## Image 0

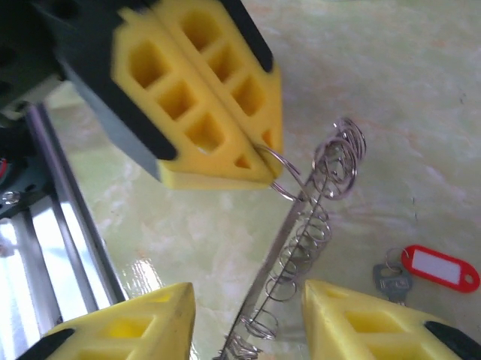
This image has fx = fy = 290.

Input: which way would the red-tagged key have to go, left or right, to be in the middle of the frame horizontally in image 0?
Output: left
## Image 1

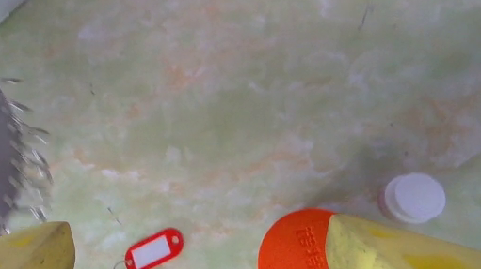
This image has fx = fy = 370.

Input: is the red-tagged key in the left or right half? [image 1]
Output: left
